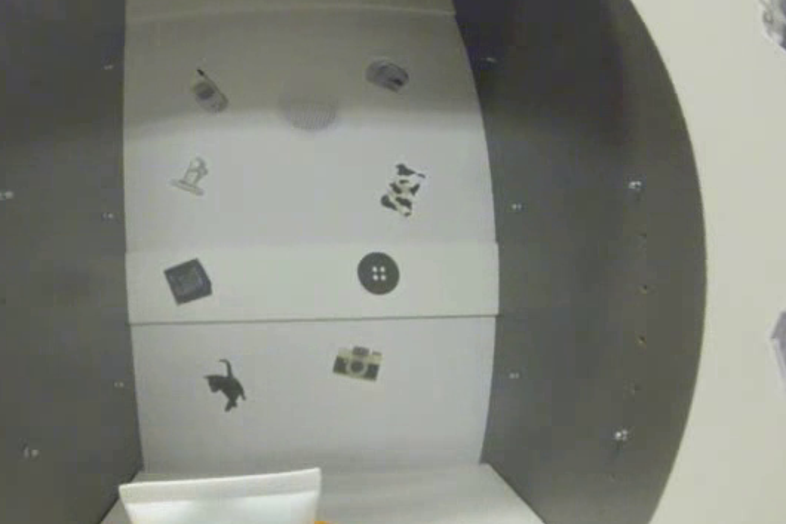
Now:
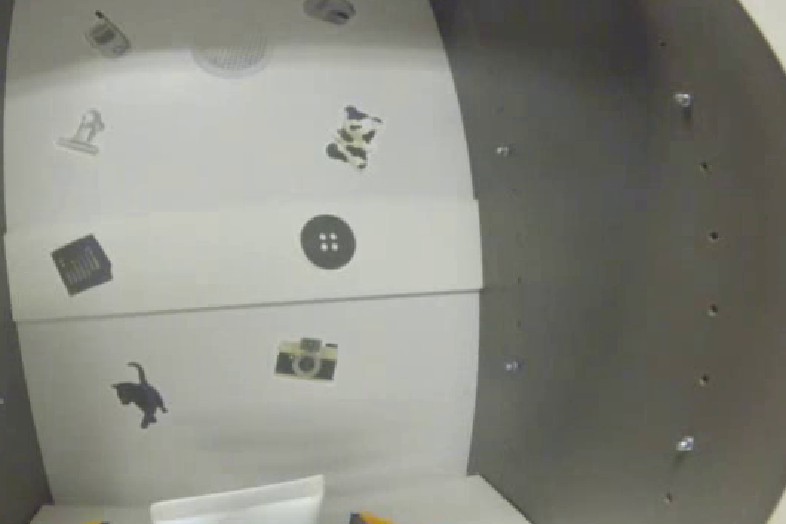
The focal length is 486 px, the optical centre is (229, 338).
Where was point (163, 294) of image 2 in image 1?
[250, 308]
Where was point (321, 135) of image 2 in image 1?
[376, 188]
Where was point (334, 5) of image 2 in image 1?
[391, 72]
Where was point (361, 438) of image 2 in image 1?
[395, 427]
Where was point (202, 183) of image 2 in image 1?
[284, 223]
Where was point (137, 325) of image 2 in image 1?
[228, 331]
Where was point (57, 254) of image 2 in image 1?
[168, 272]
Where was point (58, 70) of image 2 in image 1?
[167, 120]
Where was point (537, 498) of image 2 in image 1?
[528, 481]
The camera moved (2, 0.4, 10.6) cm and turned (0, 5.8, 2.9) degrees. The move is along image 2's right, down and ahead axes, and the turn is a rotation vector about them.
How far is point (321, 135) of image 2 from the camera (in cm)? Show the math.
Match in image 1: (376, 188)
Lens distortion: too large to triangulate
Estimated depth ~ 32.5 cm
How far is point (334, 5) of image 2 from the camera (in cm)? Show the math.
Match in image 1: (391, 72)
Lens distortion: too large to triangulate
Estimated depth ~ 30.6 cm
